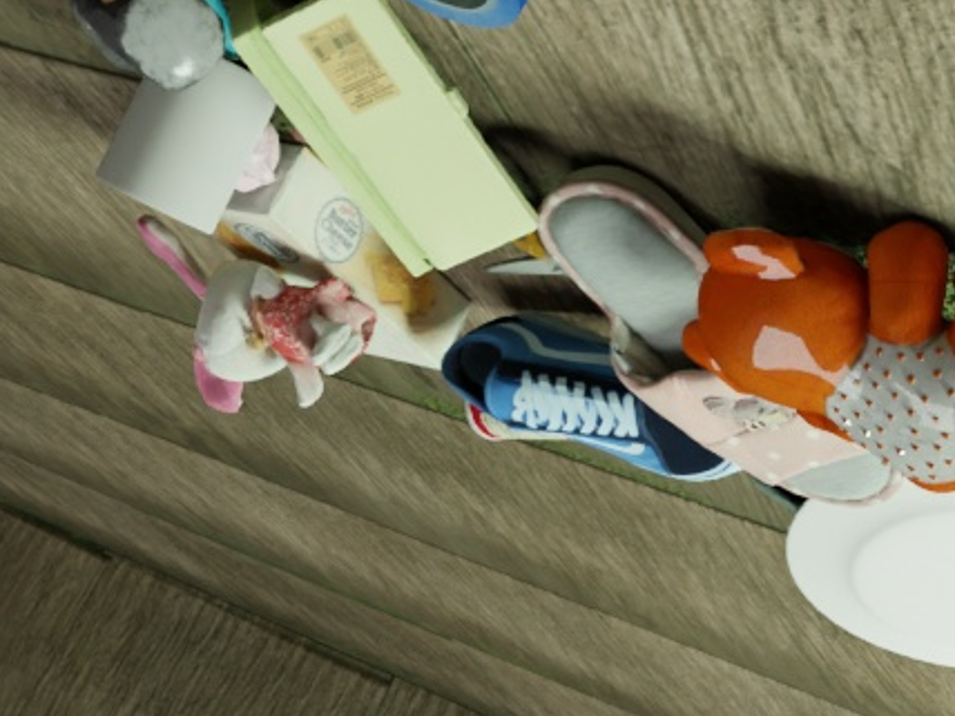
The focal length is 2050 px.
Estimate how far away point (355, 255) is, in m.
1.383
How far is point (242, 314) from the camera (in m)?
1.333
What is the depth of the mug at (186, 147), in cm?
124.7
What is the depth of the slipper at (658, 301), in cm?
115.2
